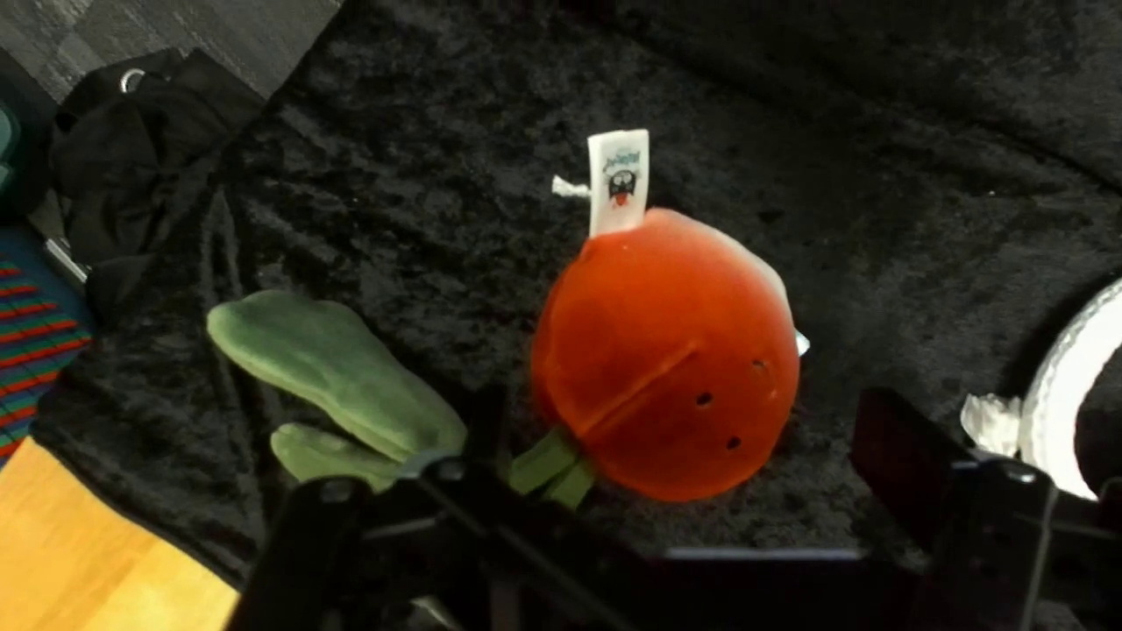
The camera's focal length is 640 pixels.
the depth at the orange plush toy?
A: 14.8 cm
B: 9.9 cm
A

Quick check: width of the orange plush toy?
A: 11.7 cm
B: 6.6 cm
B

